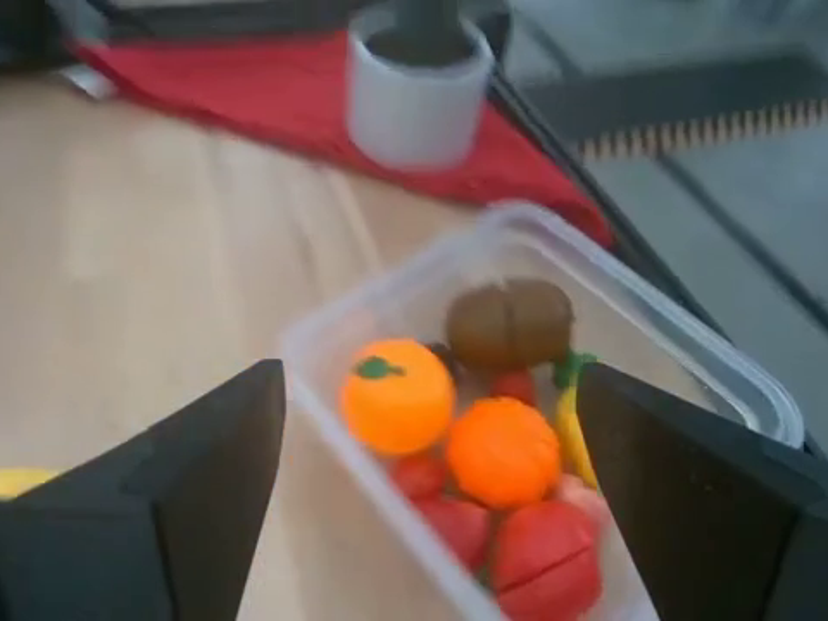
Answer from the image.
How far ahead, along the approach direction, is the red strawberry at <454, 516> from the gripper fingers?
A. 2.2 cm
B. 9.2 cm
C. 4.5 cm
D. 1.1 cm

B

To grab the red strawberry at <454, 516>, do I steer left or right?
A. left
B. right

B

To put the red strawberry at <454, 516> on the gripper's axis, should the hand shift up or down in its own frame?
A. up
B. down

B

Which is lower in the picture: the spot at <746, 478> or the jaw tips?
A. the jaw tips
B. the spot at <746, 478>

B

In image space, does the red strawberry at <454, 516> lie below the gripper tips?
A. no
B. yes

B

